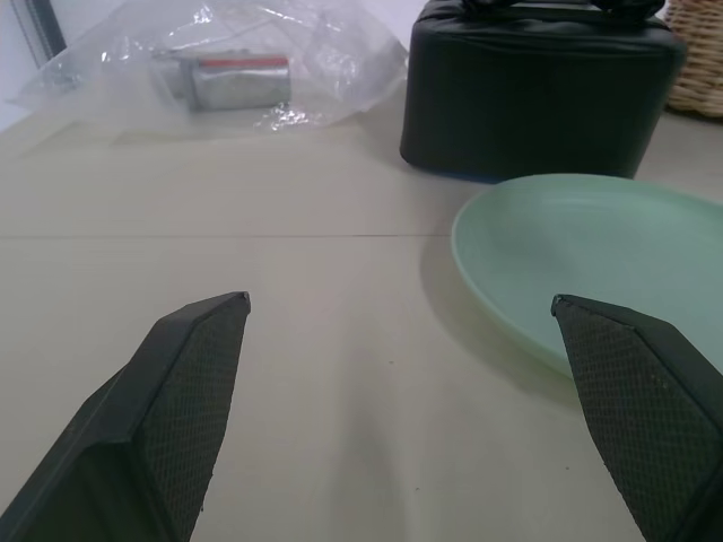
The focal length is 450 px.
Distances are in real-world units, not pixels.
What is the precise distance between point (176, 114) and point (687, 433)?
0.487 meters

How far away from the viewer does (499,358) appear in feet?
0.668

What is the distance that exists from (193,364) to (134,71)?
0.431 m

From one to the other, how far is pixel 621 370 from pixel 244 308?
7.6 centimetres

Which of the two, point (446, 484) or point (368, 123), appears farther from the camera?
point (368, 123)

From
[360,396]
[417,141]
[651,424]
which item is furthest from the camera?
[417,141]

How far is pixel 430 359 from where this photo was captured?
20.3 centimetres

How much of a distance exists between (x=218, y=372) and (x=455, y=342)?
149mm

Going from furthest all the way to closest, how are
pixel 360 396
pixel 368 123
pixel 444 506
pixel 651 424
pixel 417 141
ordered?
pixel 368 123 > pixel 417 141 > pixel 360 396 > pixel 444 506 > pixel 651 424

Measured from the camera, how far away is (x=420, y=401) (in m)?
0.185

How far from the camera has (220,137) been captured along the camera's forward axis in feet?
1.379

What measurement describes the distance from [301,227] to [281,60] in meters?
0.249

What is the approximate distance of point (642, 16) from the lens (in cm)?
33.0

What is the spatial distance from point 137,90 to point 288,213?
0.237m

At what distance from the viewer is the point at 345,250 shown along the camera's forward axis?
27.5cm

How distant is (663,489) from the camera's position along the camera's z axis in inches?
2.59

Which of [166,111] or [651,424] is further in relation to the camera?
[166,111]

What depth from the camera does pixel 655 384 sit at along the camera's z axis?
68mm

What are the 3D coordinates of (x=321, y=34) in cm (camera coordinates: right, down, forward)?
(-3.8, -23.0, 42.8)

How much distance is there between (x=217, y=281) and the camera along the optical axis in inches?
9.85

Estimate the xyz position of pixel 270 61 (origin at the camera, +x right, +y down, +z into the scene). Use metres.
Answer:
(-0.094, -0.219, 0.461)

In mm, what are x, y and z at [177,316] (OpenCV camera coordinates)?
(-34, 8, 82)

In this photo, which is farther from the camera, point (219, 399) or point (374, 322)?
point (374, 322)
